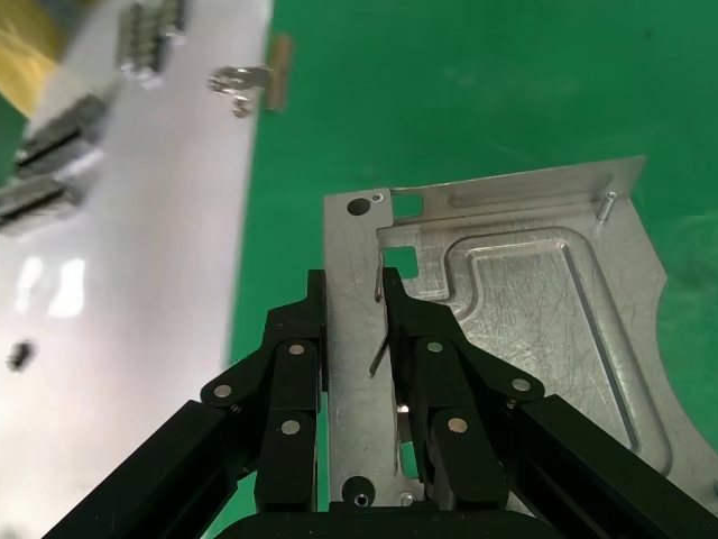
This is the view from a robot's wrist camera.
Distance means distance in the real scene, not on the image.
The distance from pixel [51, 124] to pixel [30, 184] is 4 inches.
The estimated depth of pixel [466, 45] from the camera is 12 inches.
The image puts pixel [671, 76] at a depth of 10 inches.
